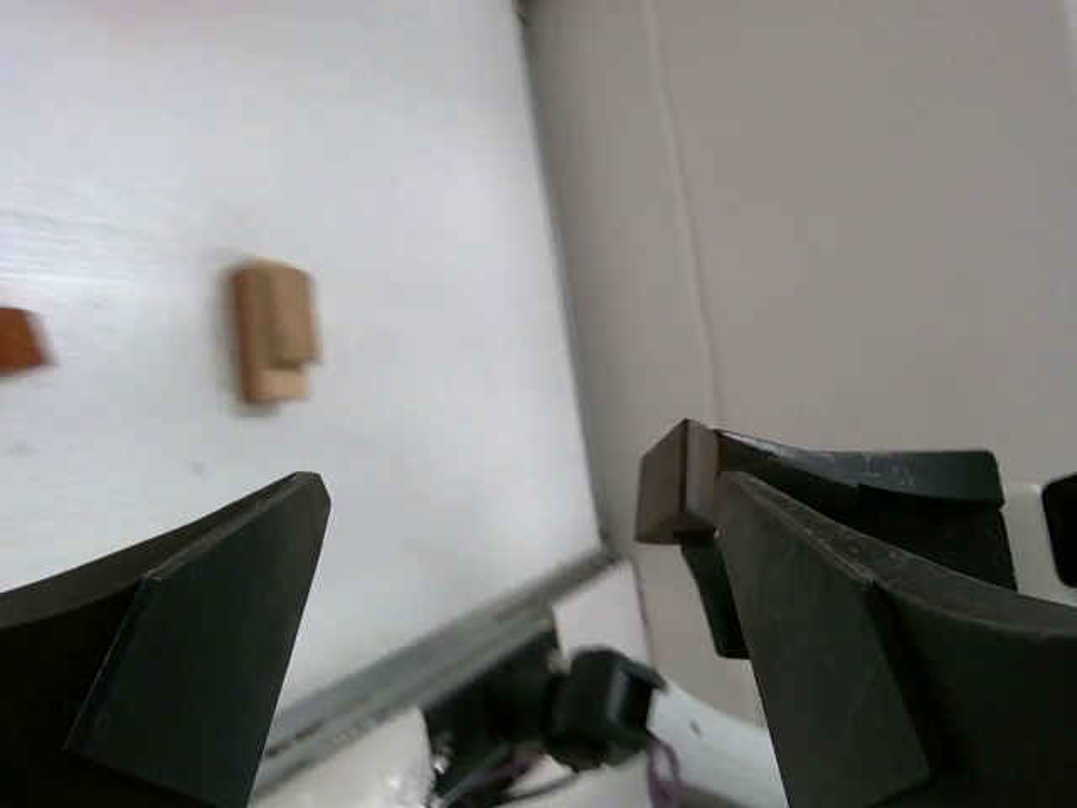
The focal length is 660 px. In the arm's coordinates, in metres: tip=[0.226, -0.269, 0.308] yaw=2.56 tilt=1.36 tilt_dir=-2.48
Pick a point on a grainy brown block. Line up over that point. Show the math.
Grainy brown block: pixel (21, 344)
Where the gripper would land: (4, 554)
Error right in the picture ~ -0.019 m (as if seen from straight overhead; perspective puts the point's pixel right of the landing spot)
Error up in the picture ~ 0.096 m
Picture right, in the arm's axes = (cos(yaw), sin(yaw)) = (cos(2.56), sin(2.56)) = (-0.836, 0.549)
Picture up, in the arm's axes = (-sin(yaw), cos(yaw)) = (-0.549, -0.836)
Move = error right * picture right + error up * picture up = -0.019 * (-0.836, 0.549) + 0.096 * (-0.549, -0.836) = (-0.037, -0.091) m
New position = tip + move = (0.226, -0.269) + (-0.037, -0.091) = (0.189, -0.360) m
Distance to move = sqrt((-0.037)**2 + (-0.091)**2) = 0.098 m
Lined up to begin with (within 0.02 m)? 0.098 >= 0.02, so no
